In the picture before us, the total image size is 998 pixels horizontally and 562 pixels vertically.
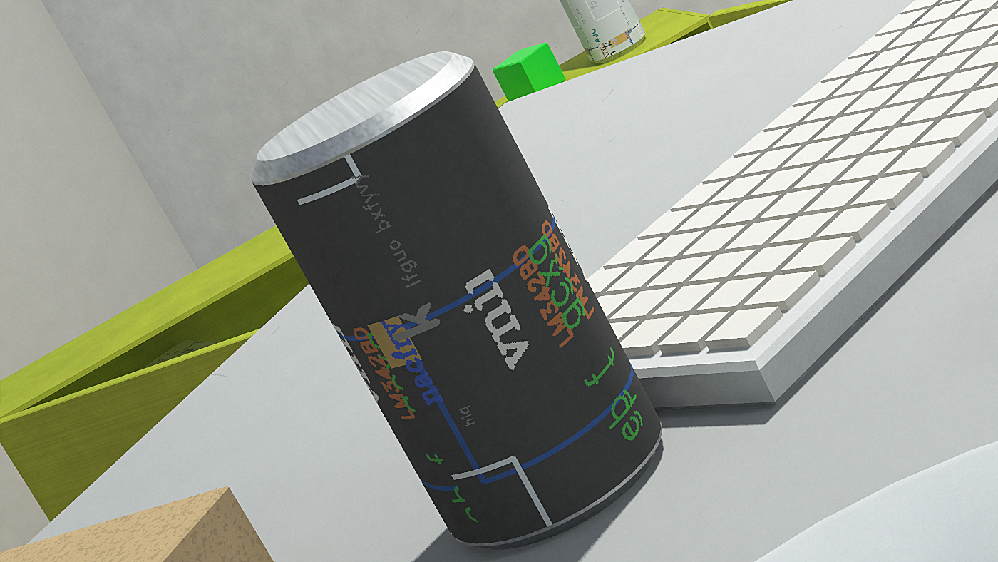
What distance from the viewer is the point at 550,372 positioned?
1.647ft

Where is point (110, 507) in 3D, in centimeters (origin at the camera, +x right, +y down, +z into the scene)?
(-14.6, 8.5, 73.1)

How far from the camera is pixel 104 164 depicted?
411.8 centimetres

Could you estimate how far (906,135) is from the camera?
2.028ft

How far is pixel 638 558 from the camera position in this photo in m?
0.480

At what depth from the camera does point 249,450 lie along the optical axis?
0.712 m

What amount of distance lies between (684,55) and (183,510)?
46.1 cm

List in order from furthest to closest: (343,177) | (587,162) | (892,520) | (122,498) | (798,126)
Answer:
(587,162) > (122,498) > (798,126) > (343,177) > (892,520)

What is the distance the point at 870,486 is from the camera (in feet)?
1.495

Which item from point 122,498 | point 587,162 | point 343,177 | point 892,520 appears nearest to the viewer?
point 892,520

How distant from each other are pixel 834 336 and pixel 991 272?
4.6cm

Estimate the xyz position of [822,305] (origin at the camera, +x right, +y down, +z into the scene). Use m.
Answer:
(0.089, 0.007, 0.536)

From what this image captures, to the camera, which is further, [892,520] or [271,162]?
[271,162]

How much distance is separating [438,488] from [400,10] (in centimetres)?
320.8

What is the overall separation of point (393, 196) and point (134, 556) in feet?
0.452

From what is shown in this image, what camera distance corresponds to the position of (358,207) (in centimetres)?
48.5

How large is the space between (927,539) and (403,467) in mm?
258

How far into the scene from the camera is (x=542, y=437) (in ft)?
1.652

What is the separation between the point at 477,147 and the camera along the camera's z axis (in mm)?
493

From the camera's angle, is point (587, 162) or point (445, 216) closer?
point (445, 216)

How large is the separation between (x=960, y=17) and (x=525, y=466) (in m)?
0.297

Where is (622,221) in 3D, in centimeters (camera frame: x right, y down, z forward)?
(4.7, -2.3, 74.5)
